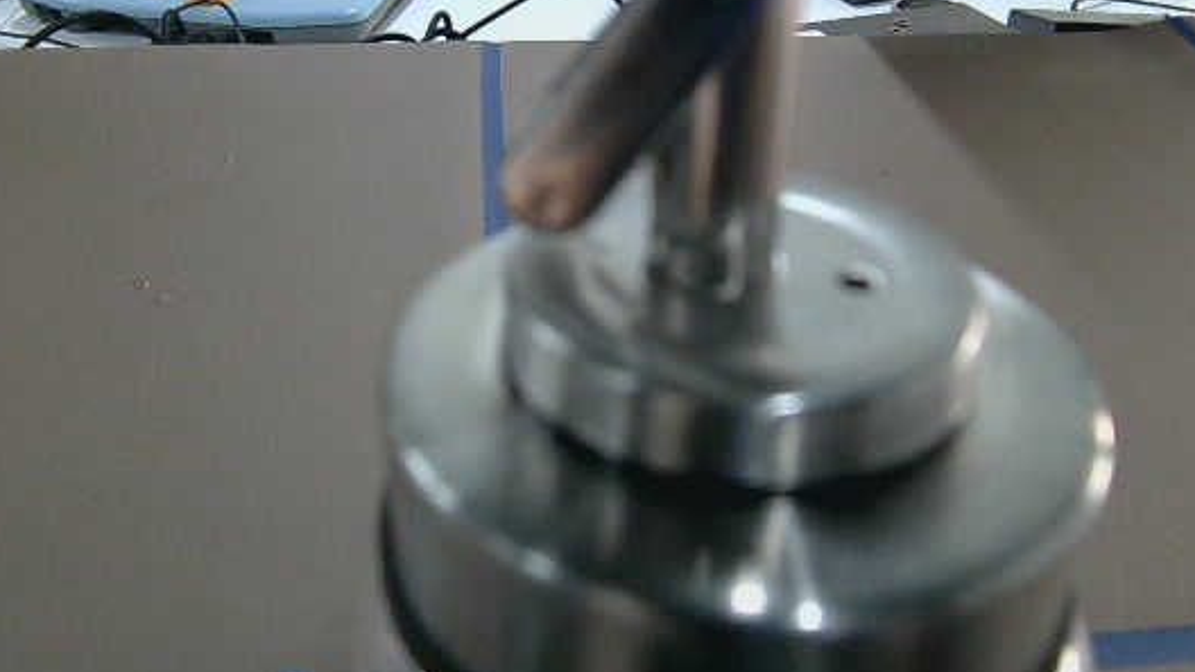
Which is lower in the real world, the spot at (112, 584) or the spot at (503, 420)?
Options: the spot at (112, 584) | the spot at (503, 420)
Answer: the spot at (112, 584)
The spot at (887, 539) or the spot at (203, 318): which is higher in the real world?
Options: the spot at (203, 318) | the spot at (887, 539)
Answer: the spot at (887, 539)
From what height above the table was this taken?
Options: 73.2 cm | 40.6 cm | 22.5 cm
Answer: 22.5 cm
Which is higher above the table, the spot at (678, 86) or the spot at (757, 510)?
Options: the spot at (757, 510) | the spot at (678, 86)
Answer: the spot at (678, 86)
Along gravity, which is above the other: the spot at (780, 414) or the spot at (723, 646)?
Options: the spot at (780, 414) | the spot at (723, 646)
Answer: the spot at (780, 414)
